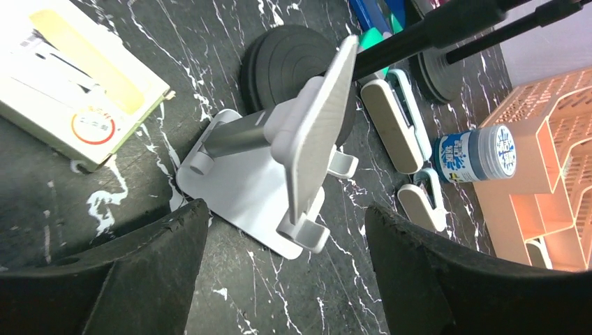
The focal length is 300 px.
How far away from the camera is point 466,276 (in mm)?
64

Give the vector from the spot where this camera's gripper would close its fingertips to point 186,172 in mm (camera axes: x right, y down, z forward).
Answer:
(-64, -16, 41)

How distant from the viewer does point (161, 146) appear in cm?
18.6

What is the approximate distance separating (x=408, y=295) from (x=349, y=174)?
100 mm

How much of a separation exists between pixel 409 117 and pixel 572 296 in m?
0.291

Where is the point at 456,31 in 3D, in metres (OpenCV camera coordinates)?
(0.085, -0.071, 0.152)

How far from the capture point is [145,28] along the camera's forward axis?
0.615 ft

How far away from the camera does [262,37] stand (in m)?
0.229

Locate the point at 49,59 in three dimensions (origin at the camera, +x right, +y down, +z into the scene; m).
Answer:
(-0.103, -0.047, 0.127)

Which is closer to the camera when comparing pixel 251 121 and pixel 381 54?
pixel 251 121

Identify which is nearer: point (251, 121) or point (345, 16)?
point (251, 121)

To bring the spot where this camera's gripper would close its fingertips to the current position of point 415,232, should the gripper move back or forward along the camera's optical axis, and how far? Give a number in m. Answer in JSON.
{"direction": "back", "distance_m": 0.049}

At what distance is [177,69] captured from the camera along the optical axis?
0.197 m

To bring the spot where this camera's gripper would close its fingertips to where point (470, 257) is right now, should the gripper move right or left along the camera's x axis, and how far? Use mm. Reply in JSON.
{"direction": "right", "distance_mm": 49}

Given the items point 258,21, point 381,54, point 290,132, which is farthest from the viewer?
point 258,21

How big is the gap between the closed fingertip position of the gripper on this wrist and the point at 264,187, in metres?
0.071

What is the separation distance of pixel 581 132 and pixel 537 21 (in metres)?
0.309

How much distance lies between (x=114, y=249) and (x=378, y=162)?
0.889ft

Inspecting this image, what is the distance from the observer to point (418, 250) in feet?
0.287

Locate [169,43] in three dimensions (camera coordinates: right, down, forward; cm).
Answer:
(-7.9, -8.3, 19.5)

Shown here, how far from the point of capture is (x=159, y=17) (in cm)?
19.4

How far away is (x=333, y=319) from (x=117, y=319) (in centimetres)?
21.9

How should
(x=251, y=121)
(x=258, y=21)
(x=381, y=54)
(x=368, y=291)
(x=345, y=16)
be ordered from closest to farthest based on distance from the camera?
(x=251, y=121) < (x=381, y=54) < (x=258, y=21) < (x=368, y=291) < (x=345, y=16)

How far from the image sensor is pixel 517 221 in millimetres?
424

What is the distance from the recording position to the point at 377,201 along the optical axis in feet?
1.004

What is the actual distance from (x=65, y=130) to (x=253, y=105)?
0.385 ft
